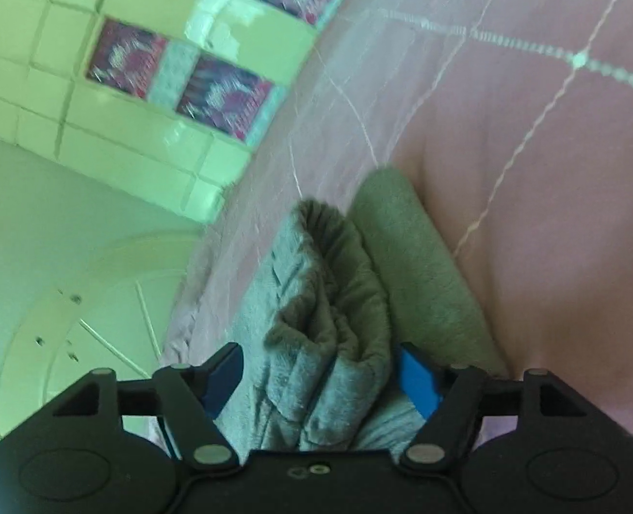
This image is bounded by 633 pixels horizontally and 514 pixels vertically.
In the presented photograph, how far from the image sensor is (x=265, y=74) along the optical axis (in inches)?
68.49

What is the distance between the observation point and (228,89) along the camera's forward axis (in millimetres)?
1770

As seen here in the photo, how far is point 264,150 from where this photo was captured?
1129 millimetres

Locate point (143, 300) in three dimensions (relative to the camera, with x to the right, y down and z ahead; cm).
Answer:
(-79.3, 19.3, 152.9)

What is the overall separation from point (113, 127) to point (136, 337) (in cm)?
125.4

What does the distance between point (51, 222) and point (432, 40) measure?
76.46 inches

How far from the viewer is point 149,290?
1.594m

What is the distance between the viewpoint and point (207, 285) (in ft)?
3.424

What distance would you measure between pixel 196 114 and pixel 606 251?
6.724 ft

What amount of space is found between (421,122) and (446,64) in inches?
2.41

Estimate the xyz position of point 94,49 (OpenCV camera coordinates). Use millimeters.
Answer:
(-1227, -1157, 1497)

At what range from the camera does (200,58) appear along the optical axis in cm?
164.5

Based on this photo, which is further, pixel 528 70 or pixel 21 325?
pixel 21 325

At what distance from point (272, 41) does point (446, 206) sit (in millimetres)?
1817

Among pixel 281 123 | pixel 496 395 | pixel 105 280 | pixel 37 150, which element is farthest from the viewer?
pixel 37 150

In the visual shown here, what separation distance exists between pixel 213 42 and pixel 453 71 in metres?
1.785

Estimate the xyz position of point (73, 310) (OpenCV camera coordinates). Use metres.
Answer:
(-1.028, 0.215, 1.282)

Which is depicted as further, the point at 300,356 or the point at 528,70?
the point at 528,70

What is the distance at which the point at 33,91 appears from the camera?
1535 mm

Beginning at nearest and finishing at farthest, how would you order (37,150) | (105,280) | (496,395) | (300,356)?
(496,395), (300,356), (105,280), (37,150)

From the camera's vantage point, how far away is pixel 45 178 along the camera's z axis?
5.623 feet

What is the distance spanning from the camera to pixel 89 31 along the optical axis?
142.6cm

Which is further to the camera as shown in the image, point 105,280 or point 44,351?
point 105,280
